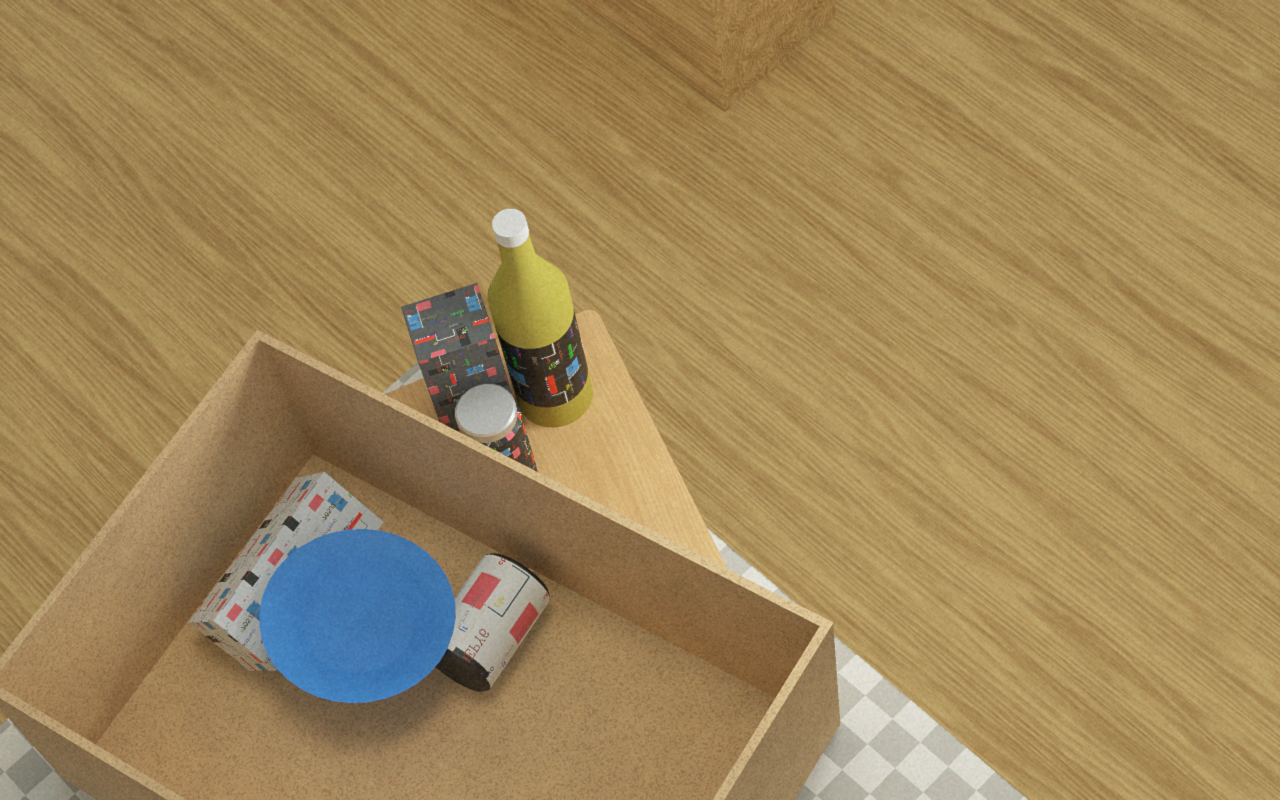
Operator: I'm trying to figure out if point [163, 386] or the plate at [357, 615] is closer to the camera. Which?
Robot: Looks like the plate at [357, 615].
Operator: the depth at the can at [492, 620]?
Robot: I'd say 2.07 m.
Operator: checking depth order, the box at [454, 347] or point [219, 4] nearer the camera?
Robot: The box at [454, 347] is in front.
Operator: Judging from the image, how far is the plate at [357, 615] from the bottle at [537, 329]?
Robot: I'd say 0.31 m.
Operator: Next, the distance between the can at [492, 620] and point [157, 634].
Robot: The distance is about 0.33 m.
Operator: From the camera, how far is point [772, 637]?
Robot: About 1.96 m from the camera.
